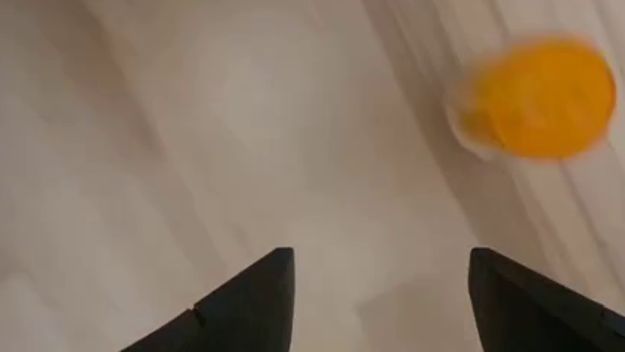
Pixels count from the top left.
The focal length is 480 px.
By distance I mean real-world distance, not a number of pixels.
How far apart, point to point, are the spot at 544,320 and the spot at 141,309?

20.8 cm

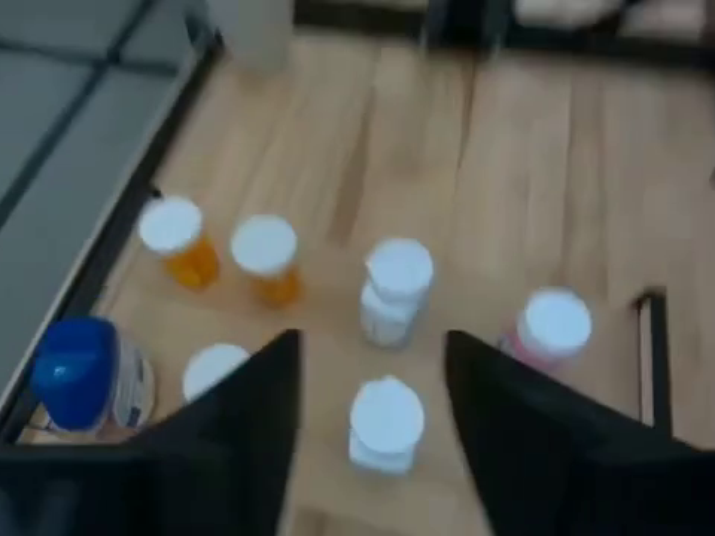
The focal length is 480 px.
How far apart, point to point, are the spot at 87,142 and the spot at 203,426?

207.5 cm

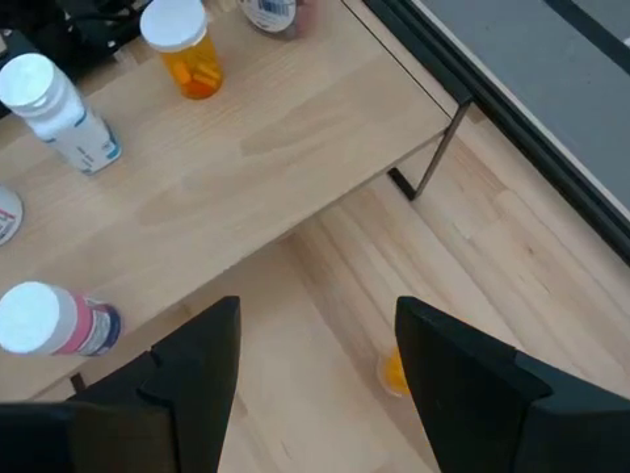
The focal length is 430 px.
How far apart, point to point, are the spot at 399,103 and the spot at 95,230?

25.4 cm

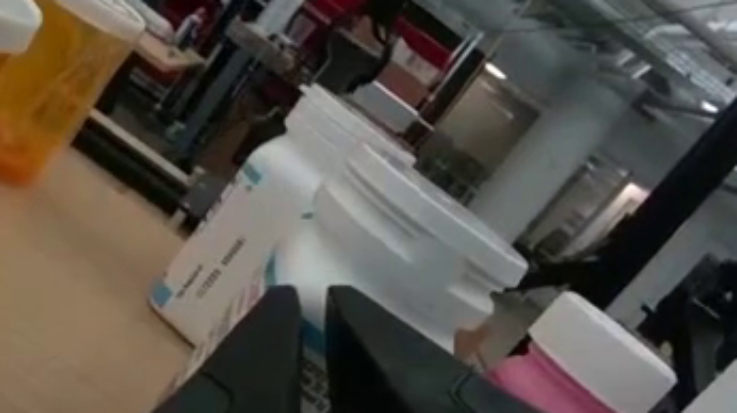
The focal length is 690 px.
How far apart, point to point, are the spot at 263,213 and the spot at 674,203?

69.9 cm

